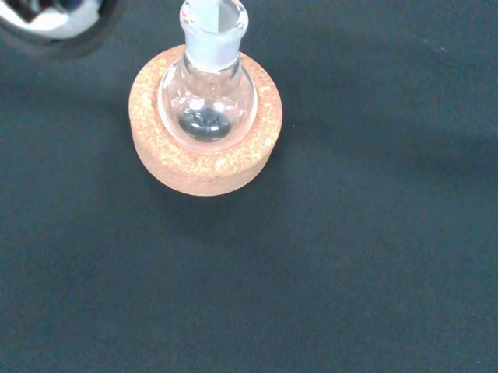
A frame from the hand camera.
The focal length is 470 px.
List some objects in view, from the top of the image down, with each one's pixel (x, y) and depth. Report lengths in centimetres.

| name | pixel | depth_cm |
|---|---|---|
| clear glass flask | [208, 102] | 22.3 |
| round cork ring | [184, 169] | 22.9 |

